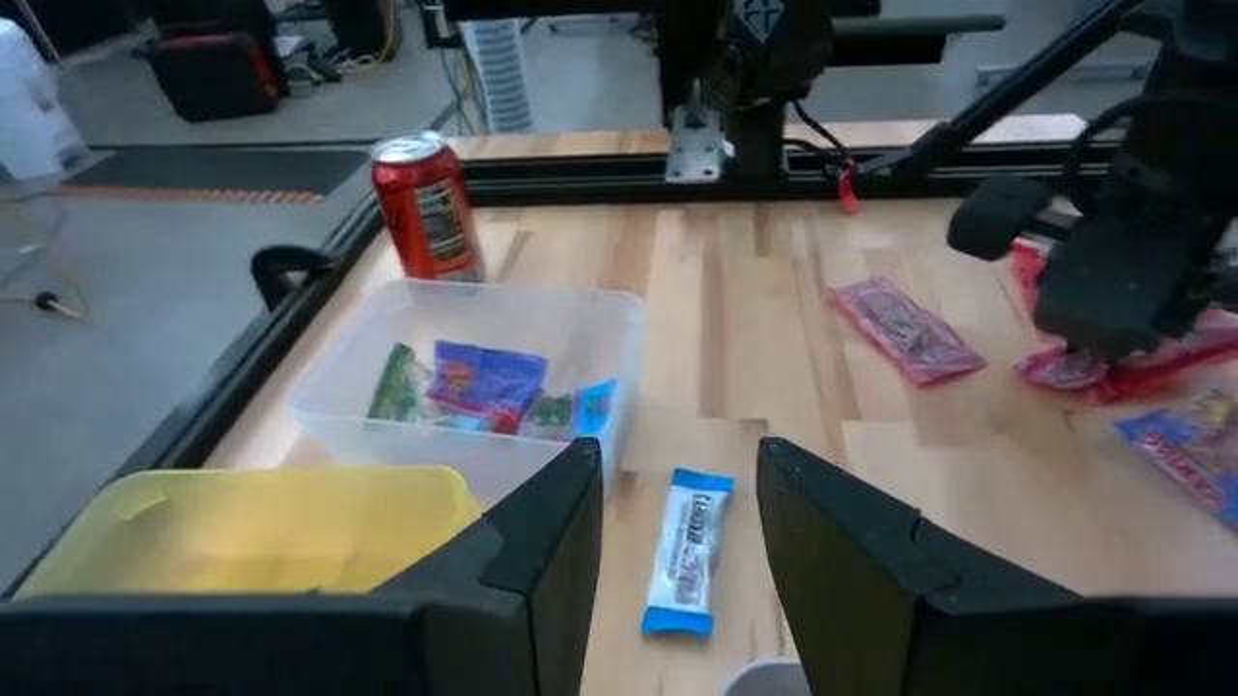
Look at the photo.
### Using column numbers that increase to the right, is the column of the red candy packet at pixel [913, 337] the smaller number compared with the purple-blue packet at pixel [488, 377]? Return JSON.
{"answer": "no"}

### Which way would a fan aimed from the red candy packet at pixel [913, 337] at the purple-blue packet at pixel [488, 377] push the air, right or left as seen by the camera? Return JSON.
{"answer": "left"}

### Which half of the photo should I crop off to remove the part of the yellow bin at pixel [294, 530], right or left? Return JSON.
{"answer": "left"}

